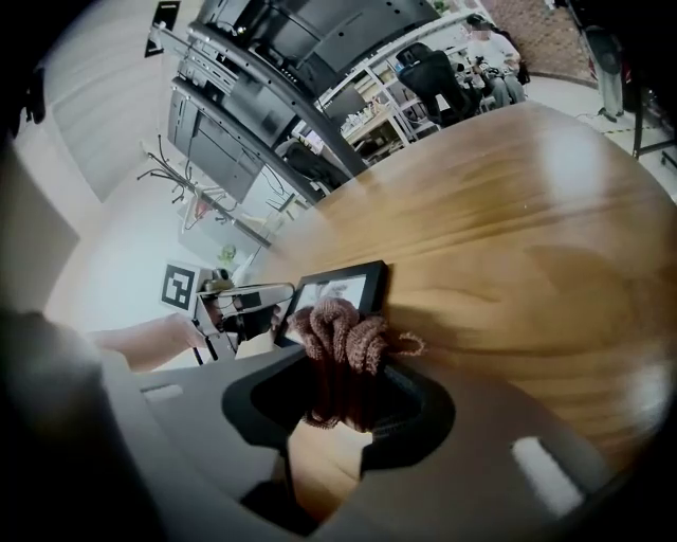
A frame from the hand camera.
In this photo, of the spot at pixel (x=392, y=362) and the spot at pixel (x=457, y=177), the more distant one is the spot at pixel (x=457, y=177).
In this photo, of the spot at pixel (x=313, y=178) and the spot at pixel (x=485, y=217), the more distant one is the spot at pixel (x=313, y=178).
In this photo, of the spot at pixel (x=437, y=209) and the spot at pixel (x=259, y=317), the more distant one is the spot at pixel (x=259, y=317).
The spot at pixel (x=326, y=310) has a depth from the camera of 94 millimetres.
The direct distance between the spot at pixel (x=392, y=362) and the spot at pixel (x=485, y=217) works out to 144 millimetres.
distance from the spot at pixel (x=313, y=178) to the spot at pixel (x=259, y=317) is roughly 1464 millimetres
The distance of the spot at pixel (x=457, y=177) from the spot at pixel (x=437, y=209) is about 61 millimetres.
